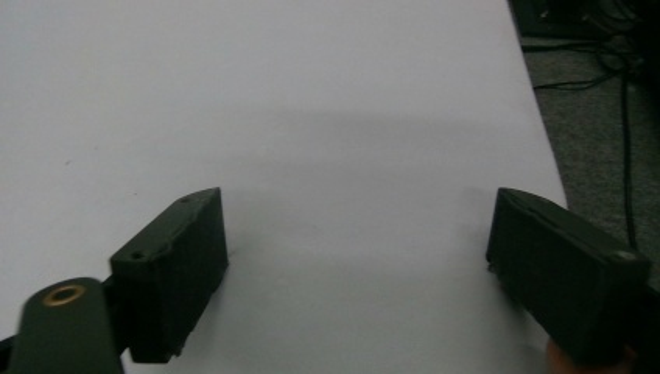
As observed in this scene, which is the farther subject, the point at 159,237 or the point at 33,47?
the point at 33,47

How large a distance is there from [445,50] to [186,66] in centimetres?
11.3

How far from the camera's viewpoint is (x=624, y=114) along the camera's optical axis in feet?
3.351

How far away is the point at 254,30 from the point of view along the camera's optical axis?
0.155m

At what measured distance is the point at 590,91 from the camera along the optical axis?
1.074 meters

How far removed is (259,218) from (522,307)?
7.8 cm

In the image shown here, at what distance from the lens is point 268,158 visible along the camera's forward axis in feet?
0.398

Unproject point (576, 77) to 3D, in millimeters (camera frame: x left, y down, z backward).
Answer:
(-815, -361, -1106)

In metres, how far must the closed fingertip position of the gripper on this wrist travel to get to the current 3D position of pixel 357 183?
0.009

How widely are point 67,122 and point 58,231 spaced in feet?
0.154

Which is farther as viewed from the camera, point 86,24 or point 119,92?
point 86,24

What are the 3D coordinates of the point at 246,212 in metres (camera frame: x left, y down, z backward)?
(0.027, 0.009, -0.111)

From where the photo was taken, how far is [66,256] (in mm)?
105

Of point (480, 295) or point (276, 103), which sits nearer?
point (480, 295)

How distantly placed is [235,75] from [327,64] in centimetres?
3.9

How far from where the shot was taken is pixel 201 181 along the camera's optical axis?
4.62 inches

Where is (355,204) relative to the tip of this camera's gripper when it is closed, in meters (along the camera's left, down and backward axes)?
(0.000, -0.001, 0.000)

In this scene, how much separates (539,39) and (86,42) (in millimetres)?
1425

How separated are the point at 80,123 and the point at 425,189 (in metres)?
0.132

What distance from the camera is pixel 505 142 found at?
124 millimetres

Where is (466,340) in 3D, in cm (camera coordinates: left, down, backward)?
(-3.8, 4.2, -9.3)

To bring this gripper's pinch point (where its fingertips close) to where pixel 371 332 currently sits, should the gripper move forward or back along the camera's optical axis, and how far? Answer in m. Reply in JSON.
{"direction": "back", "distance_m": 0.019}

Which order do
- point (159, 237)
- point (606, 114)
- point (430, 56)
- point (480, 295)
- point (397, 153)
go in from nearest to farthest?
1. point (159, 237)
2. point (480, 295)
3. point (397, 153)
4. point (430, 56)
5. point (606, 114)

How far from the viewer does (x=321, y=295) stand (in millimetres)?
99

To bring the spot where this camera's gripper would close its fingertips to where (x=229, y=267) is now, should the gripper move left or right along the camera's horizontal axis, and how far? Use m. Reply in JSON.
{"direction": "left", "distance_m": 0.039}

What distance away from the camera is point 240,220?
110 mm

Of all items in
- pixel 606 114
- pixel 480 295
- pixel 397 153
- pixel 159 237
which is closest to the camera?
pixel 159 237
